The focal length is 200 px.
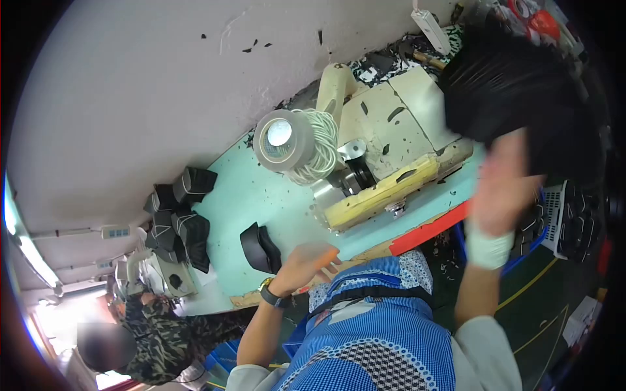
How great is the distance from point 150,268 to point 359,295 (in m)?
1.002

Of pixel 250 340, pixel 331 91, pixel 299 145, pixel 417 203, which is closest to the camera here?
pixel 299 145

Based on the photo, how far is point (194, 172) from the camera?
0.588m

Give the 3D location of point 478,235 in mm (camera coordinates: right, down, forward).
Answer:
(186, 46, 168)

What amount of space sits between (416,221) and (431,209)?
4.9 cm

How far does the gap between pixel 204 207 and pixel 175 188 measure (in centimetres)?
14.7

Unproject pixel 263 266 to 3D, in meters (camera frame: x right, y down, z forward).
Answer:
(-0.148, 0.209, 0.552)

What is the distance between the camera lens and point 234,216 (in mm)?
655

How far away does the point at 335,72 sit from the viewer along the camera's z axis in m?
0.269

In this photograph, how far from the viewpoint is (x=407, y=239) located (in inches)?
18.37

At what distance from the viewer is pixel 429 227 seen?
1.469ft

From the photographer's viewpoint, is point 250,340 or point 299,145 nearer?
point 299,145

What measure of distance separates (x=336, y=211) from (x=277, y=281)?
0.172 metres

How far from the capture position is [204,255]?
66.1 centimetres

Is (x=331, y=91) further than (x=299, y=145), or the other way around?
(x=331, y=91)

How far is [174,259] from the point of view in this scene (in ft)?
2.208

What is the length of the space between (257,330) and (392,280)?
0.928 feet

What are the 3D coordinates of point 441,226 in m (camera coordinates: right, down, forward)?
(0.324, 0.080, 0.431)

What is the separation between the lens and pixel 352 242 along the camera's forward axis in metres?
0.520

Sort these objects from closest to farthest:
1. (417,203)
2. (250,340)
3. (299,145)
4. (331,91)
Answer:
(299,145) < (331,91) < (250,340) < (417,203)

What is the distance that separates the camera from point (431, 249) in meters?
1.112

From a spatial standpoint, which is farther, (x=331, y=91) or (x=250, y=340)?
(x=250, y=340)

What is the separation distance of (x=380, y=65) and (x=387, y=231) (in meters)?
0.477
